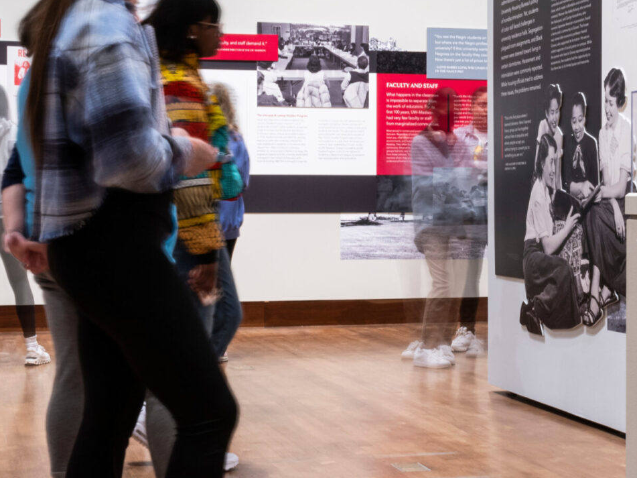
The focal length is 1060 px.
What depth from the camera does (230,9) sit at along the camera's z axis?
27.1ft

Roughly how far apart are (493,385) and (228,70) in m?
3.83

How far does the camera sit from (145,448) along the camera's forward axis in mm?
4226

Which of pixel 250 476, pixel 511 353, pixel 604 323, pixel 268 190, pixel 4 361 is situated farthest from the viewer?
pixel 268 190

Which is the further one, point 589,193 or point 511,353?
point 511,353

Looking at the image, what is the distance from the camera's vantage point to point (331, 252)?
27.9ft

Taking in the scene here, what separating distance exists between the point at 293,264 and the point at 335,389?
303 cm

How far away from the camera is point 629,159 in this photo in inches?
158

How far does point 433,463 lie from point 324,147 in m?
4.92

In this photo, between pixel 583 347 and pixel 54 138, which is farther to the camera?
pixel 583 347

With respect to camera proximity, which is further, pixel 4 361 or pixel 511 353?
pixel 4 361

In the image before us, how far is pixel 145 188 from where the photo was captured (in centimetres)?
189

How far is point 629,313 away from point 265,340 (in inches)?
181

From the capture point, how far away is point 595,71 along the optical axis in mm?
4416

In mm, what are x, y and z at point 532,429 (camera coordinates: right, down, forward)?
(890, 791, 4469)

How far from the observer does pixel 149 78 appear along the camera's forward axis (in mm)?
1950

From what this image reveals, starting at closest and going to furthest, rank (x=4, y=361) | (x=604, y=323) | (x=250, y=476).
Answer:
(x=250, y=476), (x=604, y=323), (x=4, y=361)

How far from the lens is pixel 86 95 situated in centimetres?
189

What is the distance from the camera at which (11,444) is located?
416 cm

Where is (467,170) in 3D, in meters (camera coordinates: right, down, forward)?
(0.96, -0.44, 6.85)

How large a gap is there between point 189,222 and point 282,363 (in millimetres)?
3817

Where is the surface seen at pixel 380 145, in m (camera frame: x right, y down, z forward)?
(0.50, -0.76, 8.61)

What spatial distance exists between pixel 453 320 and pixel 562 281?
6.44 ft
